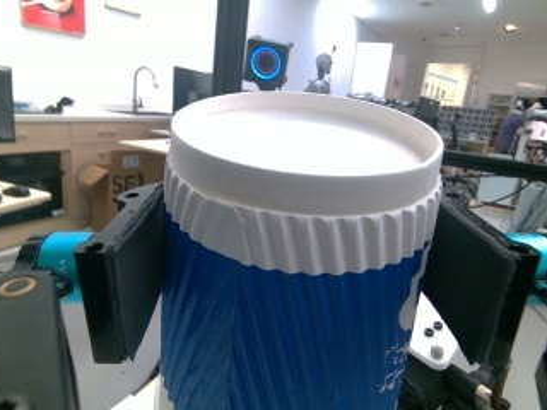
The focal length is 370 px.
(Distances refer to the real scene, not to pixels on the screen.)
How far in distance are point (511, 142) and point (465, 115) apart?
2.250ft

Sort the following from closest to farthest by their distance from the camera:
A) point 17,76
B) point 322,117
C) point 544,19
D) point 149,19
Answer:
point 322,117
point 17,76
point 149,19
point 544,19

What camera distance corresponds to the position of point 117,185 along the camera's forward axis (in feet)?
7.948

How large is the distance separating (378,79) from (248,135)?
17.401 feet

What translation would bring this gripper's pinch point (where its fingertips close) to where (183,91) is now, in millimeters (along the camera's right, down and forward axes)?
(-675, -854, 2617)

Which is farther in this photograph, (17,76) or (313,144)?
(17,76)

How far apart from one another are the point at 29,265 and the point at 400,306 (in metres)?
0.078

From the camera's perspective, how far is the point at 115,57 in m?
2.888

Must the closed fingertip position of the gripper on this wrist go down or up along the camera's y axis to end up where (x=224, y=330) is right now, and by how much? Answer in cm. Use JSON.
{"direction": "down", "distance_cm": 1.7}

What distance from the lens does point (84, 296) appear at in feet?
0.232

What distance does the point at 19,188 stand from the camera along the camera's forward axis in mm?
1406

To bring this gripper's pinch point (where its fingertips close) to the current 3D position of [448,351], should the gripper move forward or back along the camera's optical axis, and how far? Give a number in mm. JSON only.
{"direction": "forward", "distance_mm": 58}

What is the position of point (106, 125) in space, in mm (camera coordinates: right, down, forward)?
(-1231, -587, 2672)

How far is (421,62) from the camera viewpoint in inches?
203.13

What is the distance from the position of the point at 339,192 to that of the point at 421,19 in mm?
5821

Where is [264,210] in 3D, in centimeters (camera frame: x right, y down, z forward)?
(-0.2, 0.1, 6.5)

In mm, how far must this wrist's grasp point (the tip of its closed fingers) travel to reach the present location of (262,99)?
39

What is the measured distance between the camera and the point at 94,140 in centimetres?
261.8

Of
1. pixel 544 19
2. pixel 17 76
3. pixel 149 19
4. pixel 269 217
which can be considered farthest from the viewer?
pixel 544 19

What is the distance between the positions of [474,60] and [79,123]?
5.032m

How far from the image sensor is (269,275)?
0.068 meters

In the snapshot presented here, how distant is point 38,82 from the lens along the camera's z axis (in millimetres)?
2447

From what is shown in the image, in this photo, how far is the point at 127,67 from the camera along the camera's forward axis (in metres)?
2.994

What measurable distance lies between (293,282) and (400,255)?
0.022 meters

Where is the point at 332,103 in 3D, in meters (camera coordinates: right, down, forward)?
(0.016, -0.028, 0.103)

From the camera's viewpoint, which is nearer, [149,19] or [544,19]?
[149,19]

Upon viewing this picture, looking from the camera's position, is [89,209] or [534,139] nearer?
[89,209]
